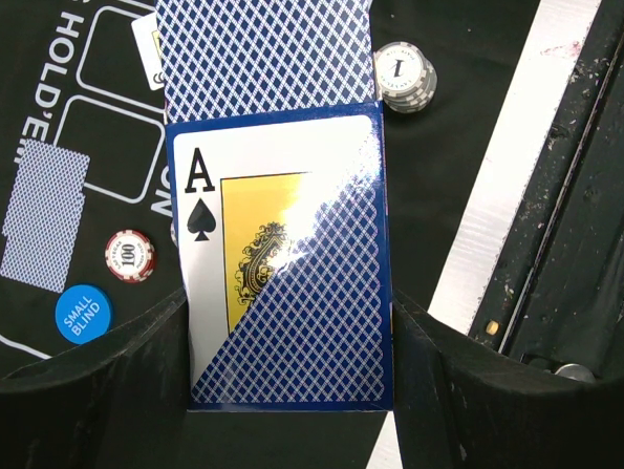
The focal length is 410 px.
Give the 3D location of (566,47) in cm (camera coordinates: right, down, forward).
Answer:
(19.1, -14.0, 30.9)

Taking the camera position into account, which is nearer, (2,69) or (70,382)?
(70,382)

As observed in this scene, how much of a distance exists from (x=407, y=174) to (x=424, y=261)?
2.69 inches

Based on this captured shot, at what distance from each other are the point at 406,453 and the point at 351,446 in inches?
9.36

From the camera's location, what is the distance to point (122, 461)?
79 millimetres

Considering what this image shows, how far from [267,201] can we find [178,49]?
0.175 ft

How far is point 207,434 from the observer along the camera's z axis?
0.331m

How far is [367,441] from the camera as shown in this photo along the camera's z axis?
0.317 metres

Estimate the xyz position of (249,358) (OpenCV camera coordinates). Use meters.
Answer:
(-0.019, 0.036, 0.120)

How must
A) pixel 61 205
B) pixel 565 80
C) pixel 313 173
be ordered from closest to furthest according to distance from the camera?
pixel 313 173, pixel 565 80, pixel 61 205

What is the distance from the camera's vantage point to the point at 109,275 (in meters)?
0.344

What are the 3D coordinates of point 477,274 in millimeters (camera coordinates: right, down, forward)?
(126, 30, 311)

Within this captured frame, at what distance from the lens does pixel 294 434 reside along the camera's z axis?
0.323 metres

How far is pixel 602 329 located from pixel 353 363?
0.899 ft

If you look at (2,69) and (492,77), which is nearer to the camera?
(492,77)

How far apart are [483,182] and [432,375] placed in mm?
261

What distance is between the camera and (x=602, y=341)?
0.978ft

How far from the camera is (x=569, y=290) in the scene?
0.304 m

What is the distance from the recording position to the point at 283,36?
11.9cm

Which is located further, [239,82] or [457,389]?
[239,82]

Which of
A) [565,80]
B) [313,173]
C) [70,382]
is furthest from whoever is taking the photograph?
[565,80]

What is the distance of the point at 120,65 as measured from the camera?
0.348 m

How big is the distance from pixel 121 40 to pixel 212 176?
0.302 meters
